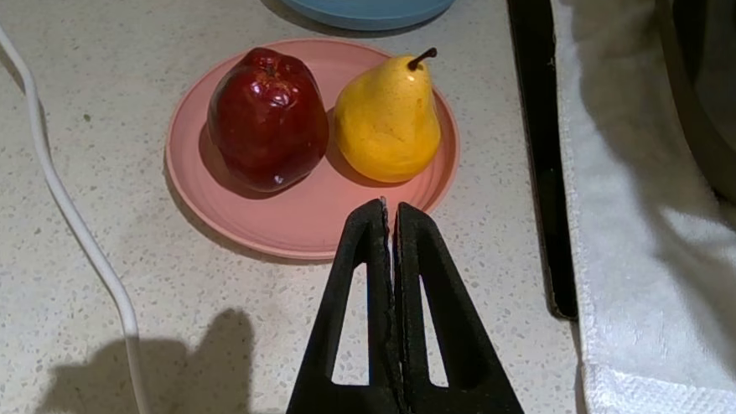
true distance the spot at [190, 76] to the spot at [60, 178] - 131 millimetres
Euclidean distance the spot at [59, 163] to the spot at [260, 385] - 220 millimetres
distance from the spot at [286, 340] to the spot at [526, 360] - 143 millimetres
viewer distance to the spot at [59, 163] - 374 millimetres
